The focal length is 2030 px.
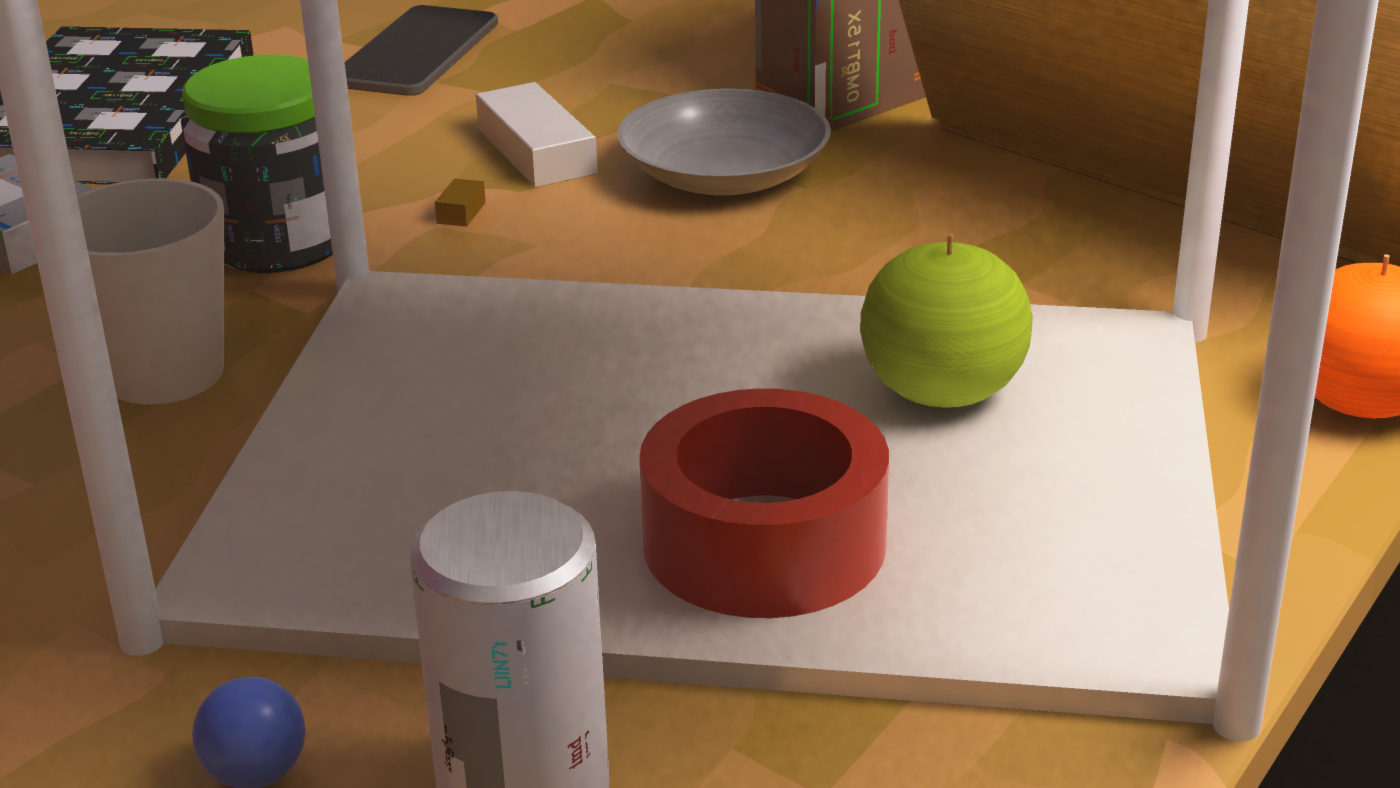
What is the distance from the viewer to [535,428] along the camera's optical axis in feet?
3.229

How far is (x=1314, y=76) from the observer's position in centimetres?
65.9

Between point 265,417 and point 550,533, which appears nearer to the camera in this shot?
point 550,533

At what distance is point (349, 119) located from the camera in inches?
42.50

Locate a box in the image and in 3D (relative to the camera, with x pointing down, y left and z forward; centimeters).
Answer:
(536, 134), at (-16.0, 10.1, 125.0)

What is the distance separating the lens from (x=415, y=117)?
1.341 metres

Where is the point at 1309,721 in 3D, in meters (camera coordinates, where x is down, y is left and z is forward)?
(0.280, -0.521, 1.733)

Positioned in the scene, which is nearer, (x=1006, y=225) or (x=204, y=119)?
(x=204, y=119)

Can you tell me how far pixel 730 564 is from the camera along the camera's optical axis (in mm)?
841

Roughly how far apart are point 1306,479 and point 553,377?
1.215 ft

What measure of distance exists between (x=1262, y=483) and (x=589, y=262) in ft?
1.674

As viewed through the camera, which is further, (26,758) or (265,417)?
(265,417)

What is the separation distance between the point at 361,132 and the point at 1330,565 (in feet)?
2.299

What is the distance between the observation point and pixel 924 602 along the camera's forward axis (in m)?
0.860

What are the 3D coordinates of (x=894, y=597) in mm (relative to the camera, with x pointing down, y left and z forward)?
(87, -83, 863)

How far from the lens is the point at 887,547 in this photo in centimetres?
89.4

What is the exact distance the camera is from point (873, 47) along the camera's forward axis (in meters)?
1.300

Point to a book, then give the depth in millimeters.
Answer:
(127, 95), 1320 millimeters

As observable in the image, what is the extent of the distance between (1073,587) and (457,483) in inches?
11.29
